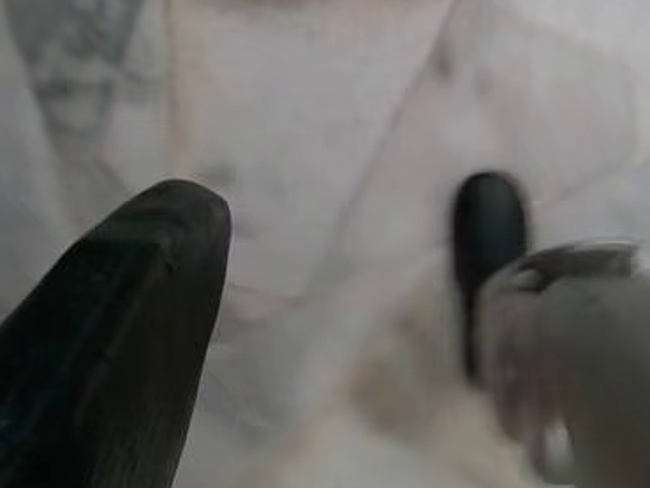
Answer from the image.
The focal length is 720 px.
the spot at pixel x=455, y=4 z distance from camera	59.0 cm
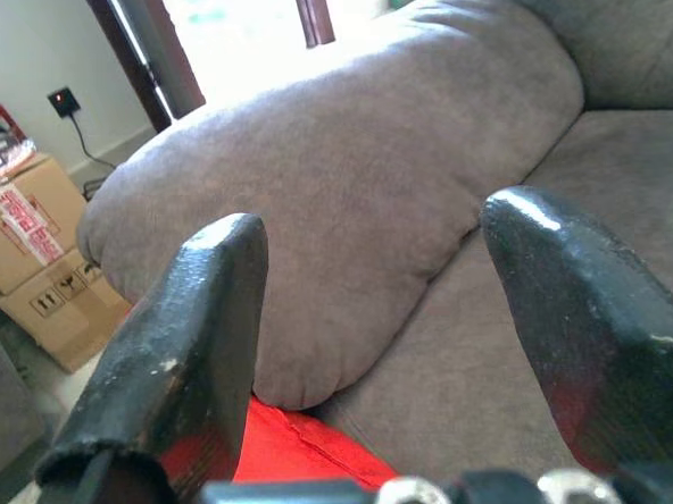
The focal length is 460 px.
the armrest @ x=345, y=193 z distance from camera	35.1 cm
